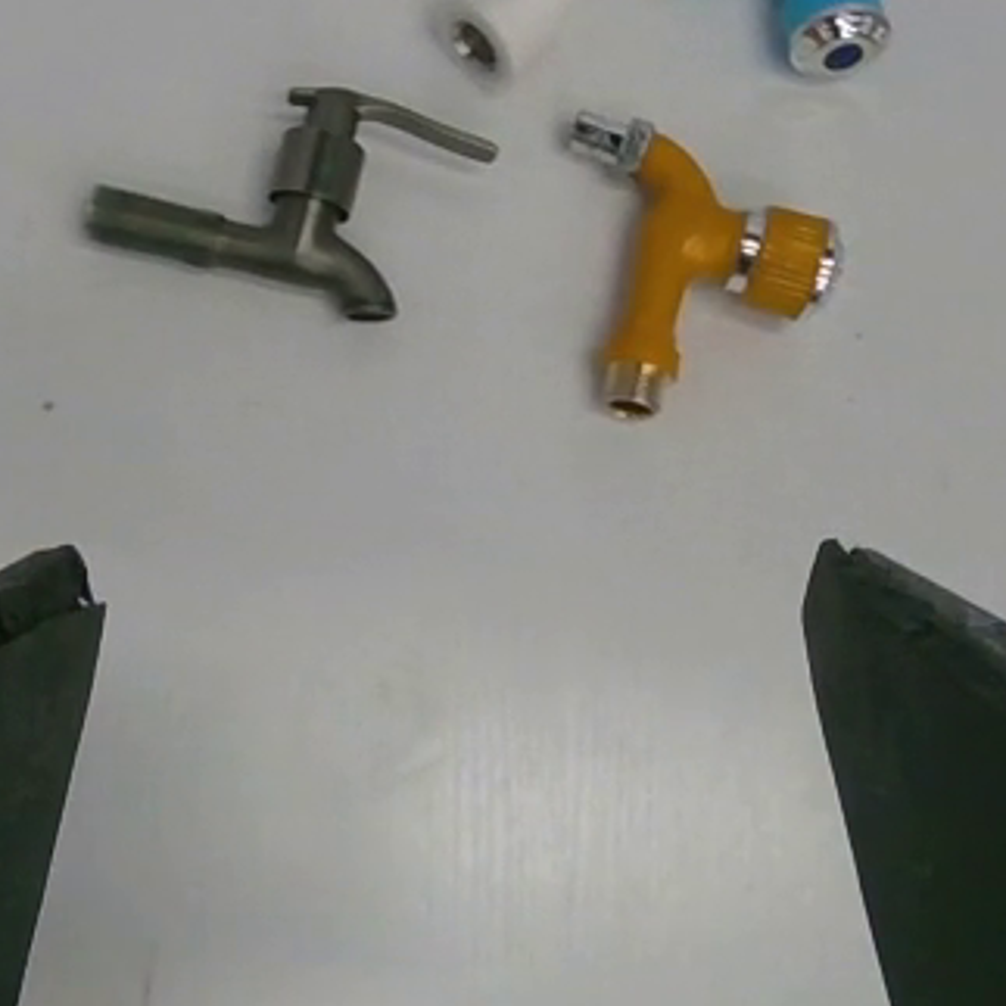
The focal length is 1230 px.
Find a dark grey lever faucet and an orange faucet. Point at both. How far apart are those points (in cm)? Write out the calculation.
Dark grey lever faucet: at (297, 244), depth ≈ 40.8 cm
Orange faucet: at (777, 256), depth ≈ 42.4 cm
Gap in the image plane ≈ 16.4 cm
Depth gap = 42.4 - 40.8 = 1.6 cm
Straight-line distance = √(gap in the image plane² + depth gap²) = √(16.4² + 1.6²) = 16.5 cm
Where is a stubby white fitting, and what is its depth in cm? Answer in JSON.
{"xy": [506, 17], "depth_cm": 42.8}
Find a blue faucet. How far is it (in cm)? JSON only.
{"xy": [830, 17], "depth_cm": 45.7}
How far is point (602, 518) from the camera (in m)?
0.423
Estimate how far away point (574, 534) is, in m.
0.419
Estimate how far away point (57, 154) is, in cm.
42.2
